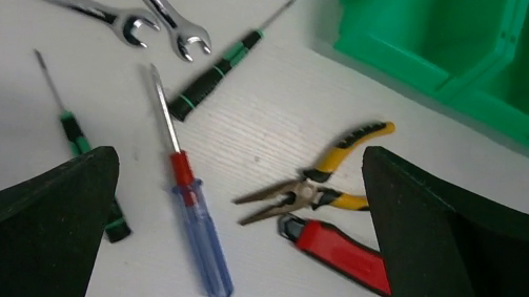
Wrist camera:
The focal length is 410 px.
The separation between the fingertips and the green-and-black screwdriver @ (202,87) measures 6.5 inches.
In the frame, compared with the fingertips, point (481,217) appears lower.
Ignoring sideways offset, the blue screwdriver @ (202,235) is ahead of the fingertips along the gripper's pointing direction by 1.5 inches.
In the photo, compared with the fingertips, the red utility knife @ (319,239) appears lower.
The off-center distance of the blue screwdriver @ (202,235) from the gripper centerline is 1.3 inches left.
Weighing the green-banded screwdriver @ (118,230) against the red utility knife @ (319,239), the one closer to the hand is the green-banded screwdriver.
